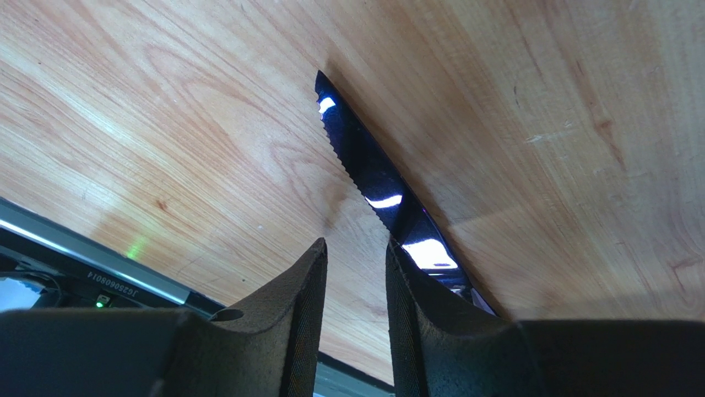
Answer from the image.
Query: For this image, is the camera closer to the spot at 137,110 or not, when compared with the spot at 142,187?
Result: yes
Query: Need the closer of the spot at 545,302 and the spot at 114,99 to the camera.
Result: the spot at 114,99
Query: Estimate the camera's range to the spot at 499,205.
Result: 4.7 in
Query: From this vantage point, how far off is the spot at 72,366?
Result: 1.2 in
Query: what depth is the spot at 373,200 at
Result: 5.0 in
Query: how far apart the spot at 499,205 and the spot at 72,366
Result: 4.5 in
